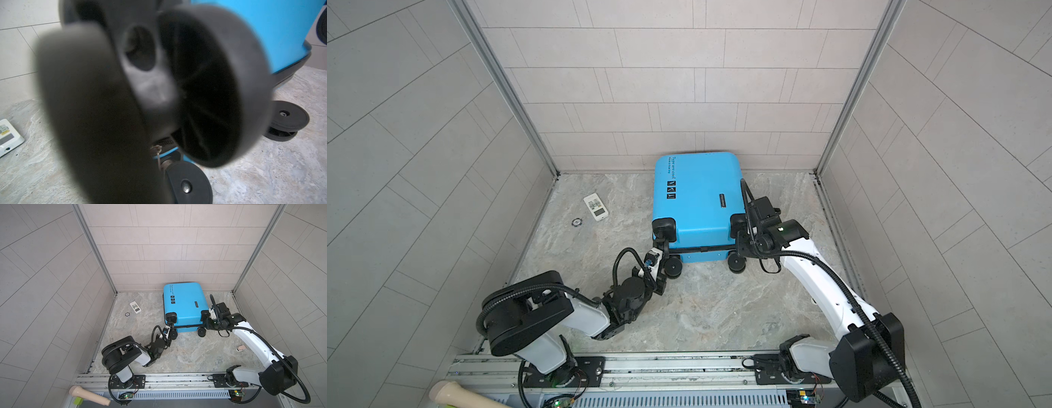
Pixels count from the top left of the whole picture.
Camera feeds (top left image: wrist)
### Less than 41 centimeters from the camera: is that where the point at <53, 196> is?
Yes

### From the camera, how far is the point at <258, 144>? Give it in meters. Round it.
0.20

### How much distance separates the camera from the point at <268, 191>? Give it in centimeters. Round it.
15

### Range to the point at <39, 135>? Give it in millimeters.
273

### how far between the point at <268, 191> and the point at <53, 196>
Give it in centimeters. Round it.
30

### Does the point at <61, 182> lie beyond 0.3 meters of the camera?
No

